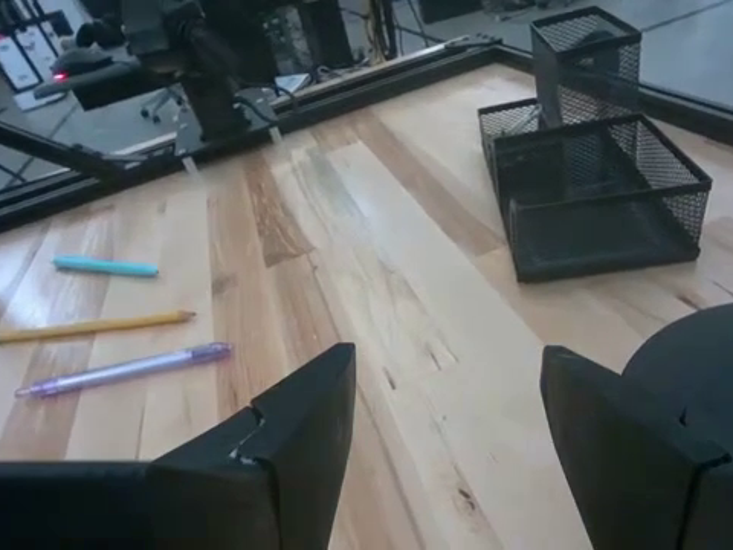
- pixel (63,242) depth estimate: 53 cm.
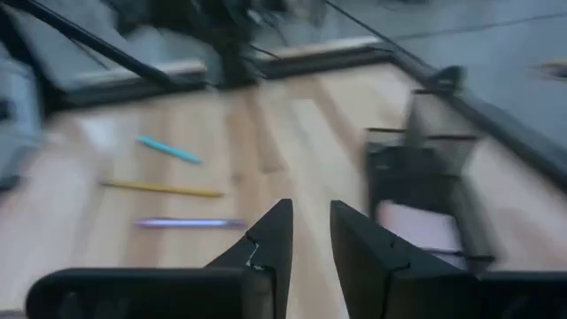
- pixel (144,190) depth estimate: 40 cm.
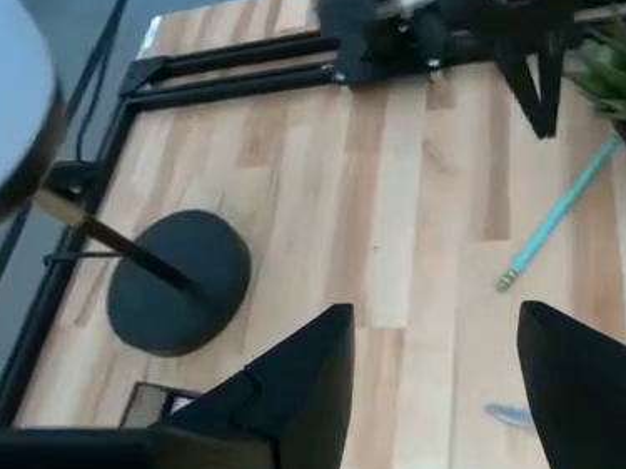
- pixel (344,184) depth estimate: 56 cm.
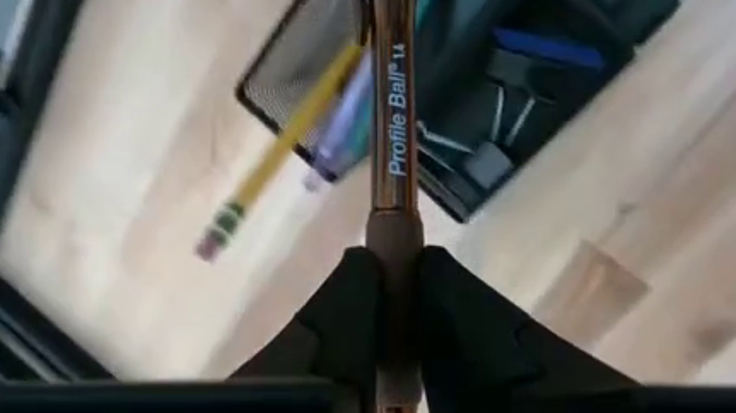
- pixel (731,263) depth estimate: 26 cm.
